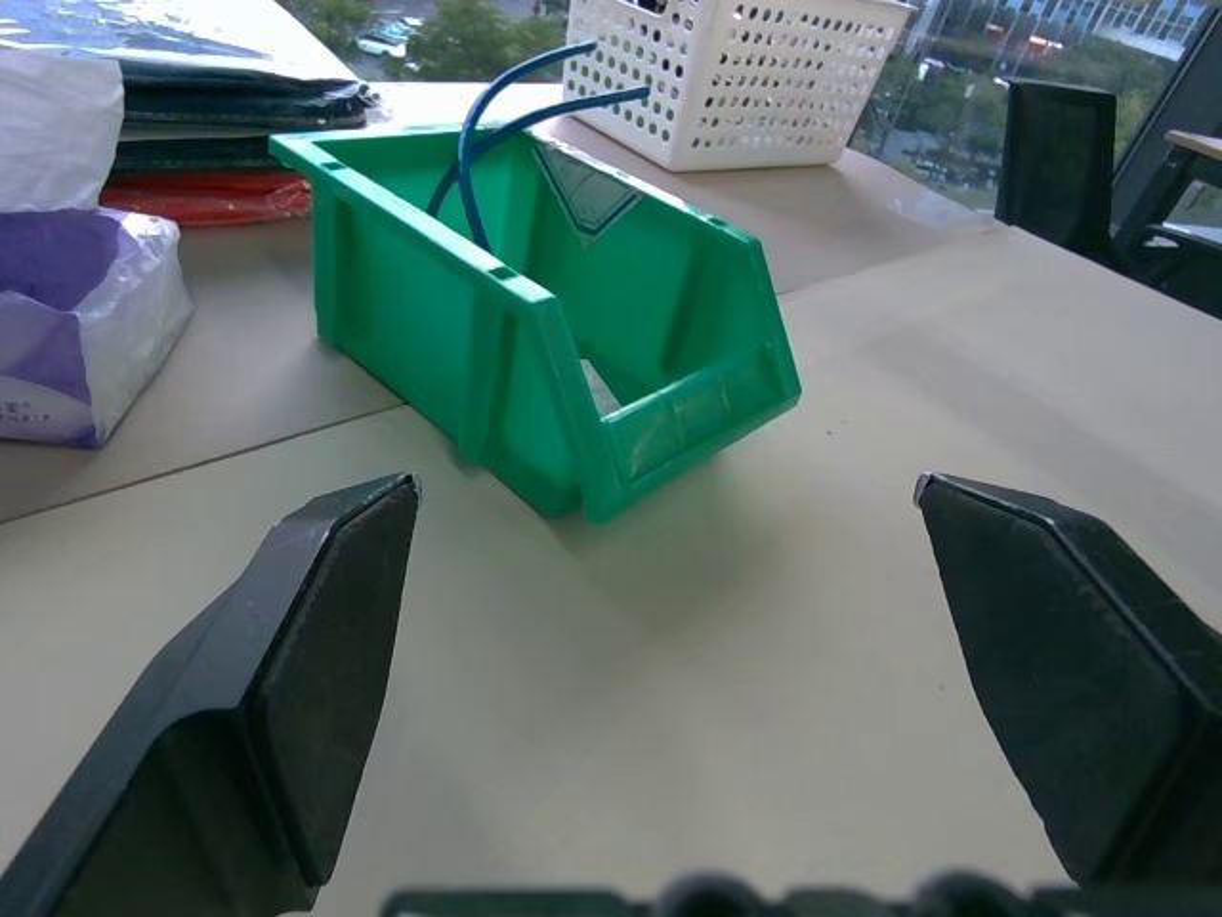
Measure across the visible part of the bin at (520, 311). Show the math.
True size ≈ 18.0 cm
Endpoints: (314, 210), (756, 428)
Size in pixels = √((756 - 314)² + (428 - 210)²) = 493 px
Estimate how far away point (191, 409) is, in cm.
26.0
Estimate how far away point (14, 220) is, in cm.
23.0
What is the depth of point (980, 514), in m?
0.09
